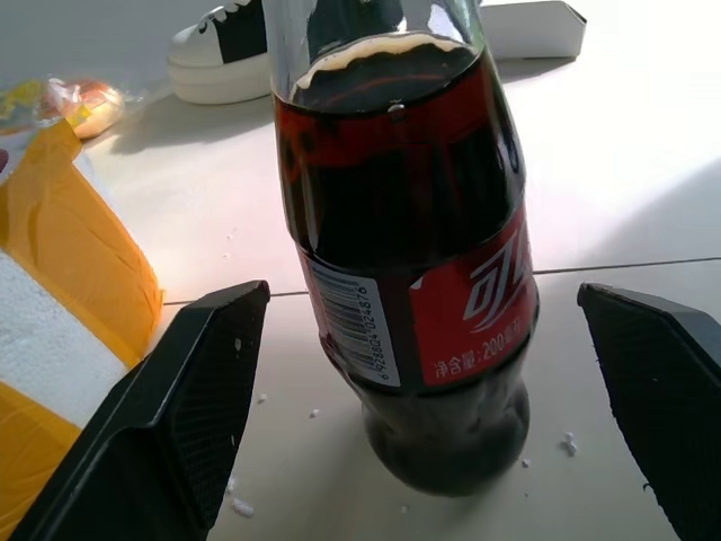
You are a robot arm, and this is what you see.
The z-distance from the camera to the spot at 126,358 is 8.1 in.
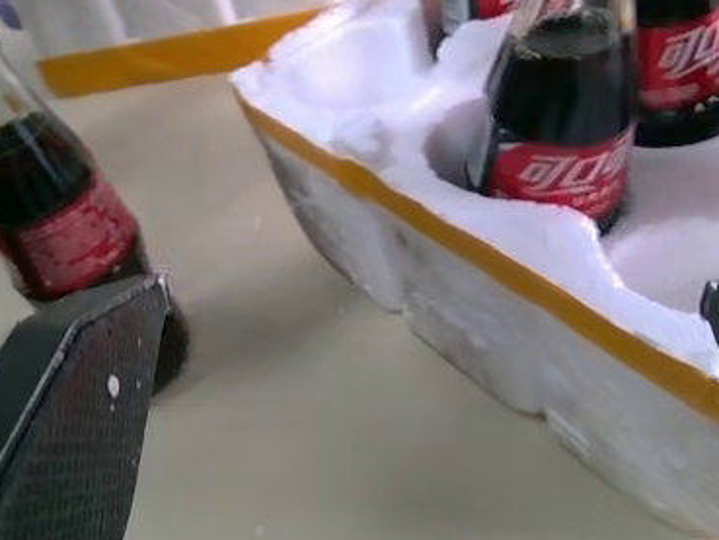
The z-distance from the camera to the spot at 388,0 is 14.0 in.
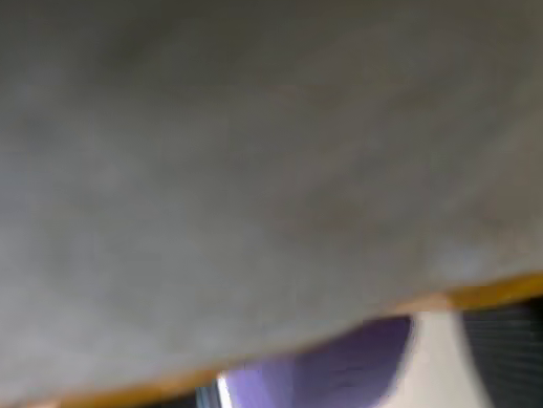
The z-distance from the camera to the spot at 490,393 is 2.9 in.
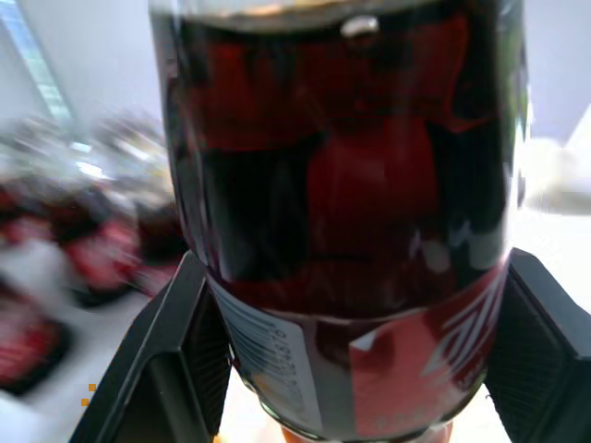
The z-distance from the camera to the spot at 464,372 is 2.4 in.
